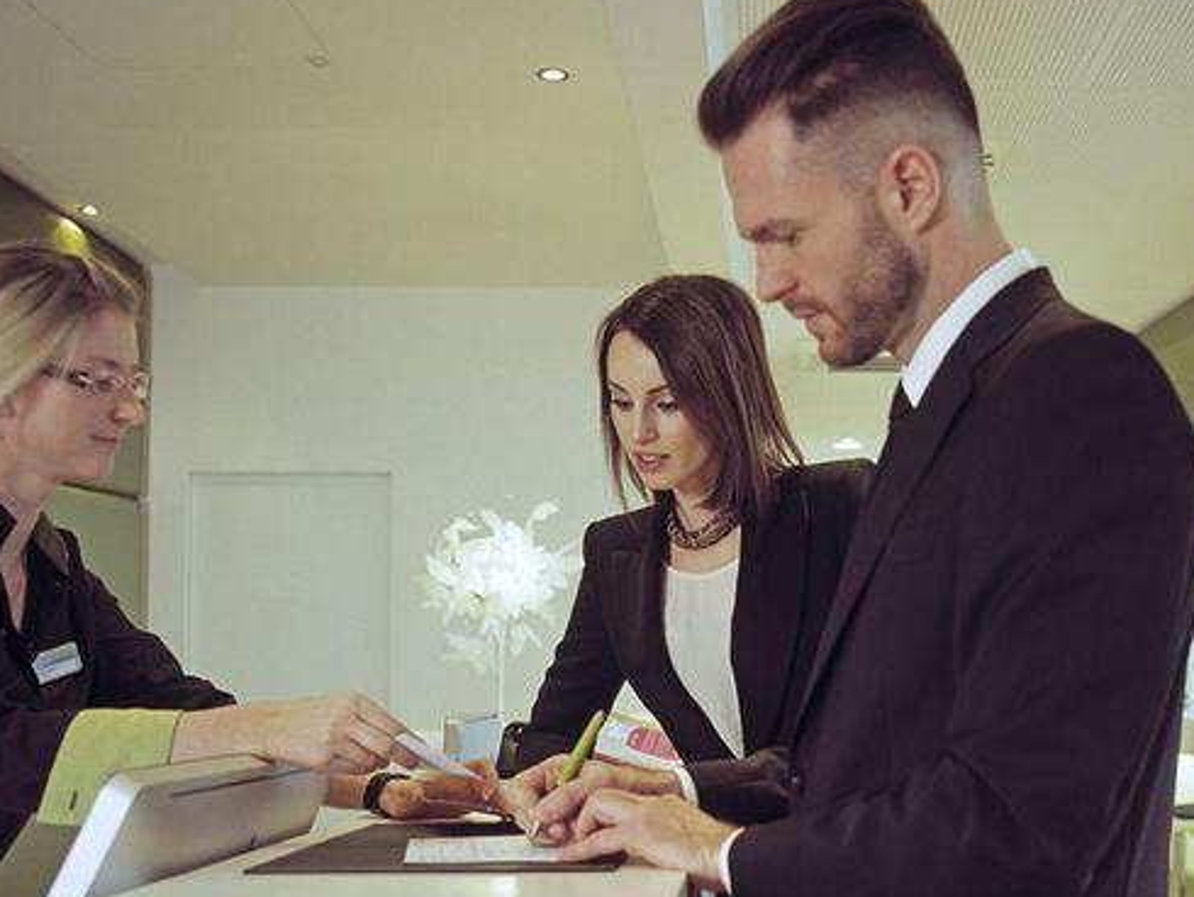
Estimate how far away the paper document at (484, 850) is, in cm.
138.9
